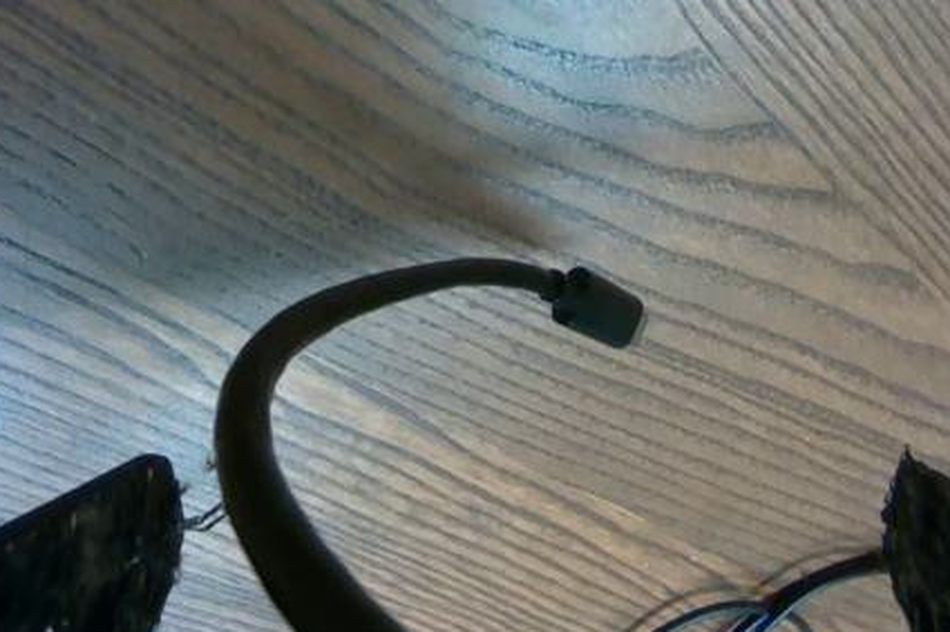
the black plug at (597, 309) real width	1.7 cm
